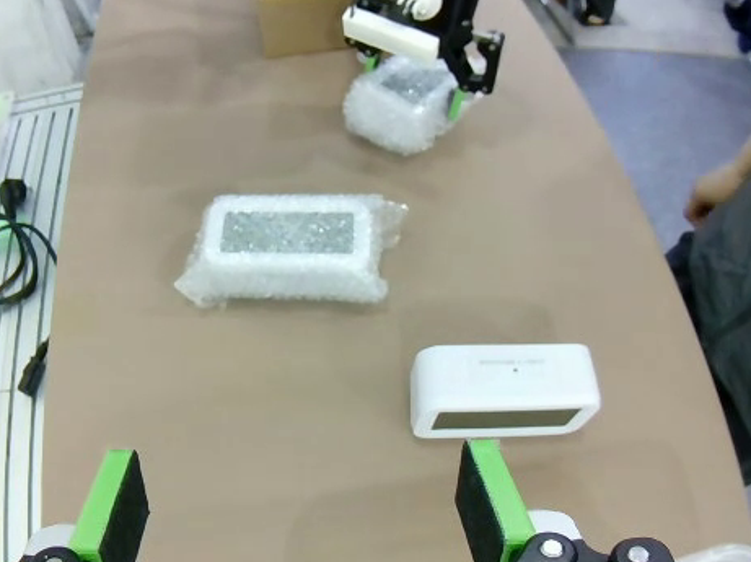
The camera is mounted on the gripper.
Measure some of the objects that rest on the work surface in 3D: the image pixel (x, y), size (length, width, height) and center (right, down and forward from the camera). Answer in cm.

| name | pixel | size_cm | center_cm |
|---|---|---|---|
| white digital clock | [510, 390] | [13.5, 5.2, 7.2] | [9.2, 8.8, 43.5] |

